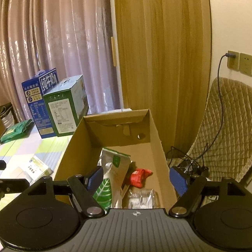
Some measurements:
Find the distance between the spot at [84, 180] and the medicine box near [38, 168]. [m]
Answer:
approximately 0.422 m
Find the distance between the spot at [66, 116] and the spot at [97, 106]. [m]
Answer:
approximately 1.028 m
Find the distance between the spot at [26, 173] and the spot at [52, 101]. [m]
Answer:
approximately 0.288 m
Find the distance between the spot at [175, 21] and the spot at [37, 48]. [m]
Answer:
approximately 1.352 m
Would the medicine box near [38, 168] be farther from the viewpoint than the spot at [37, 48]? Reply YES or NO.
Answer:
NO
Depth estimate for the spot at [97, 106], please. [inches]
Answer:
approximately 61.6 in
